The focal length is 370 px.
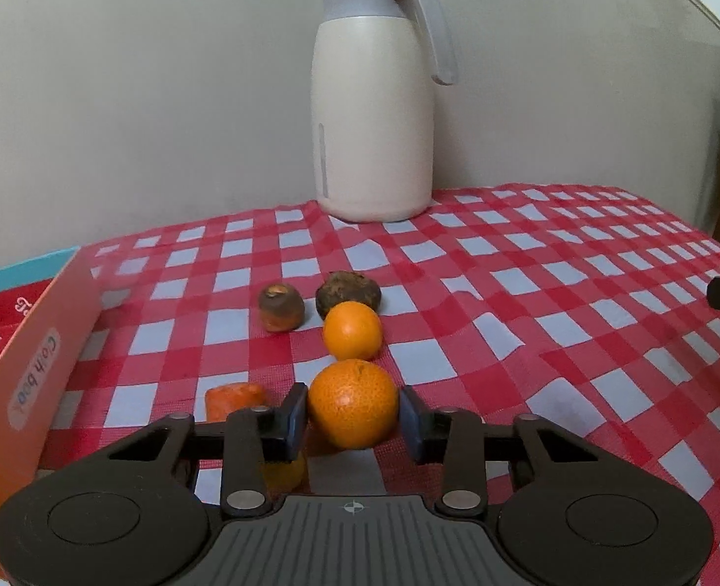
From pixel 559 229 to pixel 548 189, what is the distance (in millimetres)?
160

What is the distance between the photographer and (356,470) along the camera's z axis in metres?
0.142

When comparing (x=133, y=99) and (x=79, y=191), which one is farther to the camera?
(x=79, y=191)

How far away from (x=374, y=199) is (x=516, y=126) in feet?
0.997

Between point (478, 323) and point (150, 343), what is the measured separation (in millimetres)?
212

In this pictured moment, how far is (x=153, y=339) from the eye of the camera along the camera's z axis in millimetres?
221

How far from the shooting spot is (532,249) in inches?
12.34

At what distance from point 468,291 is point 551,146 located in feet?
1.415

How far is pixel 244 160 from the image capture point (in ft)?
1.414

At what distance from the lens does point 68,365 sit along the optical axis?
7.18 inches

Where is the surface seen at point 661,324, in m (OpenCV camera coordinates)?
(0.231, 0.021, 0.211)

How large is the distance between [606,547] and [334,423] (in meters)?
0.099

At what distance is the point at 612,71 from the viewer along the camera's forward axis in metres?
0.454

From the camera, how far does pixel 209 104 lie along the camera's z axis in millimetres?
383

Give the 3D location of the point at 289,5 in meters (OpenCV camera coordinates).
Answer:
(-0.083, -0.350, 0.340)

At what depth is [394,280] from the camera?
0.897 feet

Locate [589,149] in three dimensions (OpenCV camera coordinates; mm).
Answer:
(409, -257, 526)

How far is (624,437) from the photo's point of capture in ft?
0.435

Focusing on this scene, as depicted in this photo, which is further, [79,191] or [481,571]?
[79,191]

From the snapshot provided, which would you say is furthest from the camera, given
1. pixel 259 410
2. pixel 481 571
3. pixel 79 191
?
pixel 79 191

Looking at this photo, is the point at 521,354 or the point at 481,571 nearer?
the point at 481,571

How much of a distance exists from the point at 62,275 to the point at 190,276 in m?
0.118

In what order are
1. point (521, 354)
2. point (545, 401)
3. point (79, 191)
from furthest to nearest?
1. point (79, 191)
2. point (521, 354)
3. point (545, 401)
